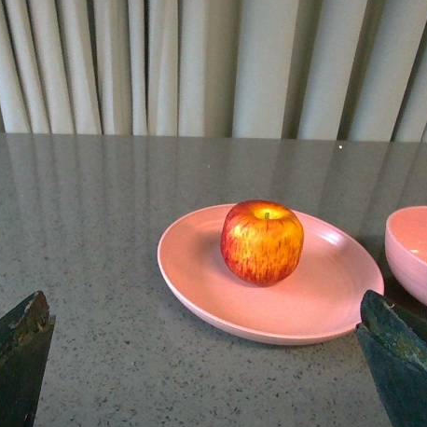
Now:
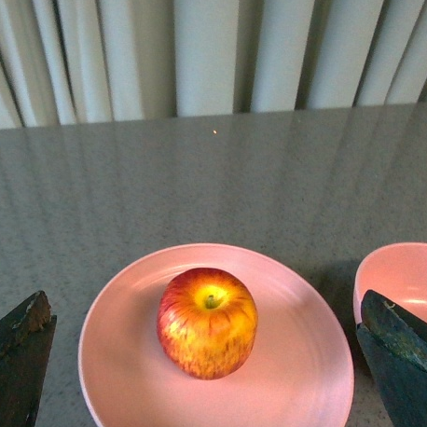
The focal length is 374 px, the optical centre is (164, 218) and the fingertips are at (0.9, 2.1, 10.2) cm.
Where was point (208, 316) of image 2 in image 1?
[266, 220]
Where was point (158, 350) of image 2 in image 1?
[218, 266]
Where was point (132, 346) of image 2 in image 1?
[197, 265]
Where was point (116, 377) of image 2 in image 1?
[184, 278]
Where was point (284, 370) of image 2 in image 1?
[324, 290]
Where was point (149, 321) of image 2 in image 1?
[209, 253]
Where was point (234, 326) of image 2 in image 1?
[286, 229]
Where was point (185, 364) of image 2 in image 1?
[244, 261]
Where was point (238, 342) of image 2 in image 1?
[288, 243]
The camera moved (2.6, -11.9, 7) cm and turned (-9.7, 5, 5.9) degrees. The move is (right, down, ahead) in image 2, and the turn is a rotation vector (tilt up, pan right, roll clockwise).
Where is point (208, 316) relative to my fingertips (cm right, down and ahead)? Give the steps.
Match in image 1: (266, 220)
Lens distortion: small
Without the rotation = (266, 220) rotated by (9.7, -5, -5.9) degrees = (229, 148)
Shift in y = 148 - 316 = -168 px
Pixels from centre = 148 - 218 = -70 px
Depth = (focal length * move down - pixels from centre * move ahead) / shift = (374 * (-11.9) - (-70) * 7) / (-168) = (-4450.6 - (-490)) / (-168) = -3960.6 / (-168) = 23.6 cm
Right of the camera = (x - centre x) * depth / focal length = (208 - 164) * 23.6 / 374 = 2.8 cm
Down from the camera = (y - centre y) * depth / focal length = (316 - 218) * 23.6 / 374 = 6.2 cm
Offset = (right, down, depth) - fingertips = (2.8, 6.2, 23.6) - (0.9, 2.1, 10.2) = (1.9, 4.1, 13.4) cm
Between the fingers? no
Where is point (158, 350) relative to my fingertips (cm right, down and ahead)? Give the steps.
Match in image 1: (218, 266)
Lens distortion: small
Without the rotation = (218, 266) rotated by (9.7, -5, -5.9) degrees = (186, 198)
Shift in y = 198 - 350 = -152 px
Pixels from centre = 198 - 218 = -20 px
Depth = (focal length * move down - pixels from centre * move ahead) / shift = (374 * (-11.9) - (-20) * 7) / (-152) = (-4450.6 - (-140)) / (-152) = -4310.6 / (-152) = 28.4 cm
Right of the camera = (x - centre x) * depth / focal length = (158 - 164) * 28.4 / 374 = -0.5 cm
Down from the camera = (y - centre y) * depth / focal length = (350 - 218) * 28.4 / 374 = 10.0 cm
Offset = (right, down, depth) - fingertips = (-0.5, 10.0, 28.4) - (0.9, 2.1, 10.2) = (-1.4, 7.9, 18.2) cm
Between the fingers? no
